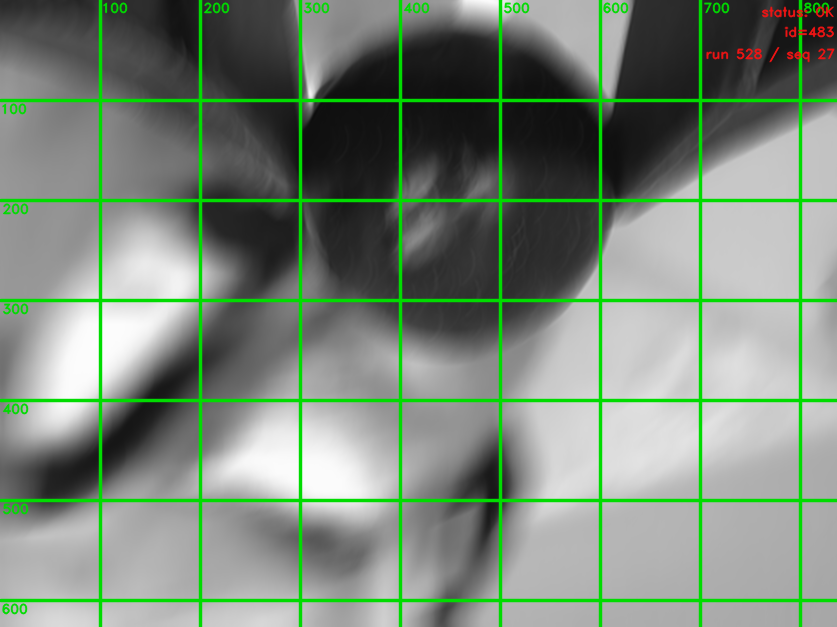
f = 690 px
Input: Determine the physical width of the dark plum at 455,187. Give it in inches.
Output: 2.3 inches
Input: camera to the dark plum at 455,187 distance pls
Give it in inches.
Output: 4.6 inches
